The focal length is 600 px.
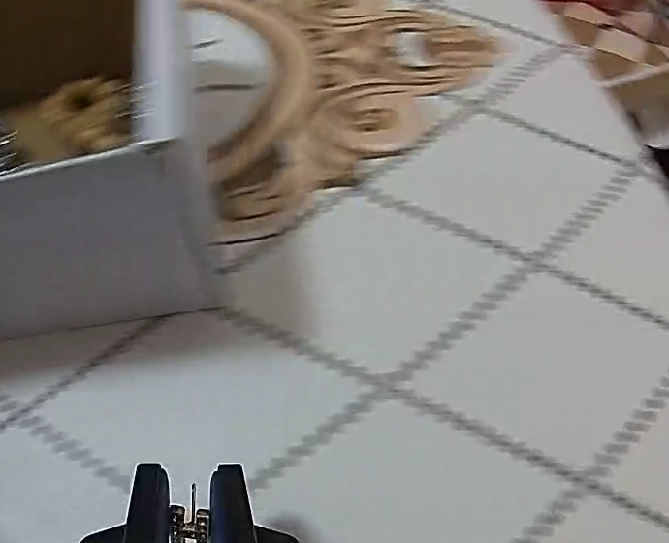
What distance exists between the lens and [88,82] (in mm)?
214

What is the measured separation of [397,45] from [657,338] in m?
0.15

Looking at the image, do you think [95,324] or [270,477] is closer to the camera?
[270,477]

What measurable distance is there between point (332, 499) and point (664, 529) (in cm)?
9.7

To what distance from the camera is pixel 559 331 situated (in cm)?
17.0

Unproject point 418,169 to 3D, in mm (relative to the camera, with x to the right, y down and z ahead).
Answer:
(29, -34, 201)

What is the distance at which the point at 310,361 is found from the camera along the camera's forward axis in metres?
0.17

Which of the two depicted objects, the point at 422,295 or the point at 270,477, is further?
the point at 422,295

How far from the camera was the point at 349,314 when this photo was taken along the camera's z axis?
0.17m

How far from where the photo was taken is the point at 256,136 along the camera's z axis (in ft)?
0.69

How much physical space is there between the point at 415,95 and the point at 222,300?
0.11 m

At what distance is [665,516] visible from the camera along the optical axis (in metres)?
0.14

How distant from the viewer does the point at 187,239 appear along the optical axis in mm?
141

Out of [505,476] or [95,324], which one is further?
[95,324]

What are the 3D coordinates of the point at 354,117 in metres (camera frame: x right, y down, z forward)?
(0.009, -0.055, 0.213)

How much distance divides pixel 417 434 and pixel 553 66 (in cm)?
16.5

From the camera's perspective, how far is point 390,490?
0.482ft

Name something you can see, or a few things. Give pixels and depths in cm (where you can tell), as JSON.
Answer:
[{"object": "desk", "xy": [532, 351], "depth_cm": 16.7}, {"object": "small metal earring", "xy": [190, 523]}]
